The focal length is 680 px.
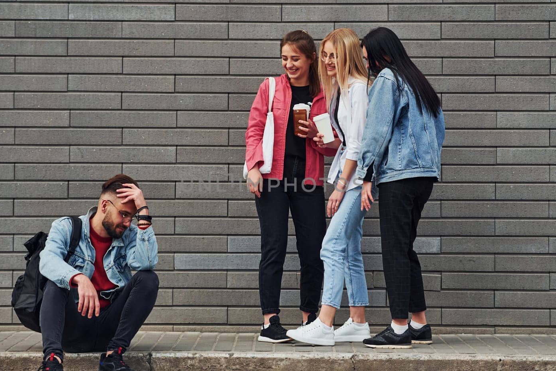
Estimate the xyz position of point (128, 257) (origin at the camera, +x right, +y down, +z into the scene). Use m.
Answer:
(-0.97, 0.47, 4.41)

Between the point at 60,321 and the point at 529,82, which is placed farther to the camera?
the point at 529,82

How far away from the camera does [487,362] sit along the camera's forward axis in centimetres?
439

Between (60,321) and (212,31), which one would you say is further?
(212,31)

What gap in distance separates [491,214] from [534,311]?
2.75ft

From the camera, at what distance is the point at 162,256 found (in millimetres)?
5509

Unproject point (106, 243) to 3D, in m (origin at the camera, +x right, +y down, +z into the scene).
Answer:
(-1.12, 0.38, 4.45)

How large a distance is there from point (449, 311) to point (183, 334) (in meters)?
2.12

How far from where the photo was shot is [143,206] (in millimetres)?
4355

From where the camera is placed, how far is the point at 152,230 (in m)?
4.41

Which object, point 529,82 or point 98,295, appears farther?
point 529,82

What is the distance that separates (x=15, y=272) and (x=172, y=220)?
1.33 m

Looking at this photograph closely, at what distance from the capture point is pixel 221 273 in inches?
218

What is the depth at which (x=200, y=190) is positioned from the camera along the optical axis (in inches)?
218

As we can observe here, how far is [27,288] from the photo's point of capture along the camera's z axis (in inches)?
165

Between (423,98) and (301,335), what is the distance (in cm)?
181

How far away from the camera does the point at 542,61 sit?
5534 mm

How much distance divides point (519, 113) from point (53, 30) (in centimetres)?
384

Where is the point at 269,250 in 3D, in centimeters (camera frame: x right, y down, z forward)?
(-6, 47, 488)

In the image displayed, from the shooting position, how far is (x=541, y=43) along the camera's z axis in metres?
5.53

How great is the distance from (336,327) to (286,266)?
624mm
